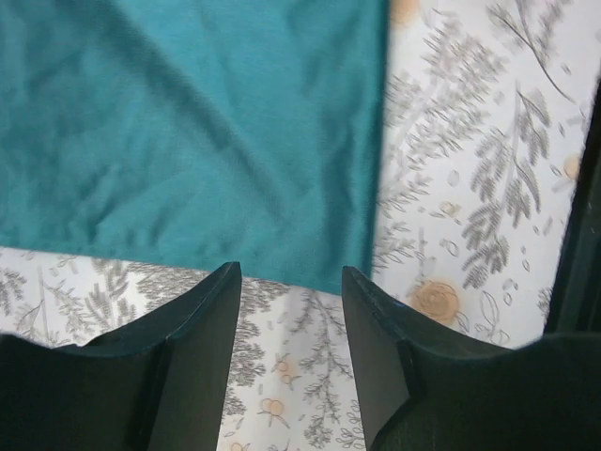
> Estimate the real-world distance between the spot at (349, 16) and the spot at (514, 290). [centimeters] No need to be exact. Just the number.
18
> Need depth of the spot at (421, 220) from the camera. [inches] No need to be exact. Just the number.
8
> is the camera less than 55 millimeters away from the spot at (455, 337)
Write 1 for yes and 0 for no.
0
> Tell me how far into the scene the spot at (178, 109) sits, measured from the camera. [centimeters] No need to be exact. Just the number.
22
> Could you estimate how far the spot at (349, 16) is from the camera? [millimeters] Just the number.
191
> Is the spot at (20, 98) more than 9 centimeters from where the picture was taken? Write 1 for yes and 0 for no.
1
